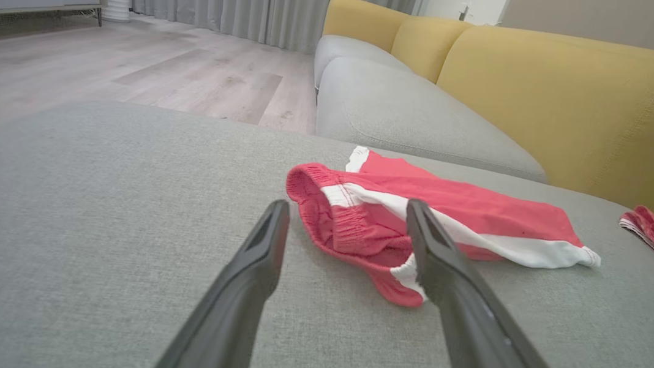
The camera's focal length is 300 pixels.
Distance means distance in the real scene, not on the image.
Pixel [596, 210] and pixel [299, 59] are three thousand thirty-five millimetres apart.
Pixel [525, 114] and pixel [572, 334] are eight hundred sixty-nine millimetres apart.
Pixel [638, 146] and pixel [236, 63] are two thousand three hundred fifty-six millimetres apart.
